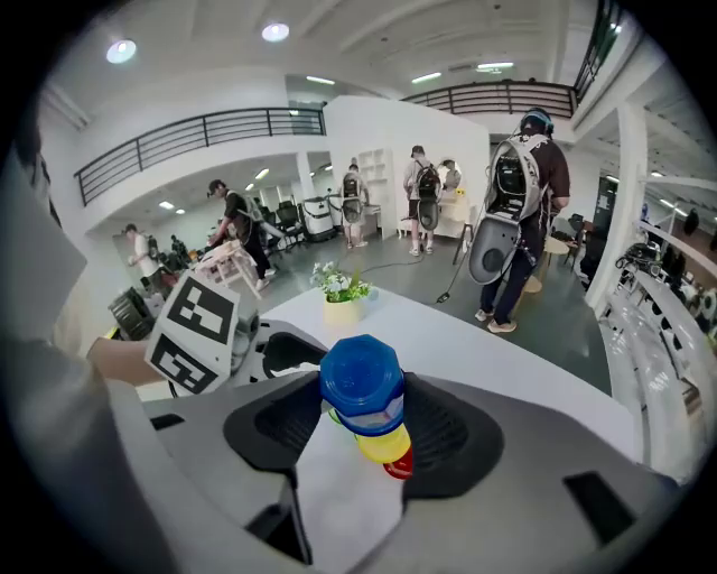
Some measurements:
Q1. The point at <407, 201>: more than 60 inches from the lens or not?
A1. yep

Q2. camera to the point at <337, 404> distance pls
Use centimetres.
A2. 8.0 centimetres

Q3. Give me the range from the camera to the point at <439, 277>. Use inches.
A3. 87.6 inches

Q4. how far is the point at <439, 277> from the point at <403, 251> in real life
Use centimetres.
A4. 109.5 centimetres

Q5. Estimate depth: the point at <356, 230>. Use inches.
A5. 141.7 inches

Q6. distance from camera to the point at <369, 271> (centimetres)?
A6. 262.9 centimetres

